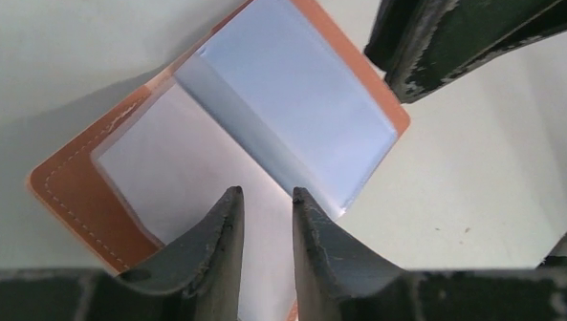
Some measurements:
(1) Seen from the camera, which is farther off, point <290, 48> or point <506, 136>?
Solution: Point <506, 136>
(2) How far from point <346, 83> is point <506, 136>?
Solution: 14.4 cm
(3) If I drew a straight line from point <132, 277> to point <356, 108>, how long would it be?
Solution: 14.8 cm
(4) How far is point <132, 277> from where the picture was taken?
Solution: 7.1 cm
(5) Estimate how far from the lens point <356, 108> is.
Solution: 19.8 cm
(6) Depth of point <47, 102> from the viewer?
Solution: 14.7 cm
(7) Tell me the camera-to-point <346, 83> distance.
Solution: 19.8 cm
